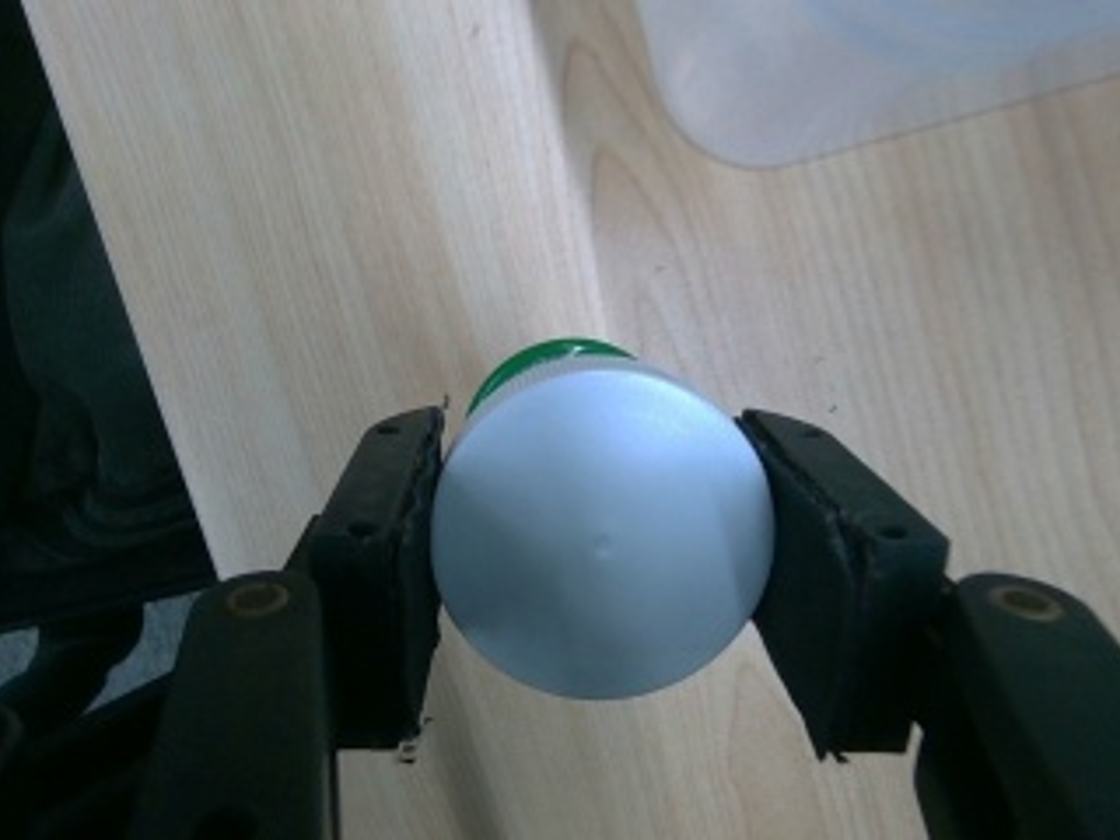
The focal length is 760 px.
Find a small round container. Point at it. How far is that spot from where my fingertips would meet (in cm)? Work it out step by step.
Where the fingertips would meet: pixel (583, 478), depth ≈ 11.2 cm
Small round container: pixel (603, 498), depth ≈ 8.5 cm
Ahead = object depth - fingertip depth = 8.5 - 11.2 = -2.7 cm
Right of the fingertips ≈ 0.0 cm
Down from the fingertips ≈ 0.0 cm
Total distance = √(ahead² + right² + down²) = √((-2.7)² + 0.0² + 0.0²) = 2.7 cm
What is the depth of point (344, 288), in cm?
20.2
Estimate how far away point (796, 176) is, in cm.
20.1
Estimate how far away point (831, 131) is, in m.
0.199
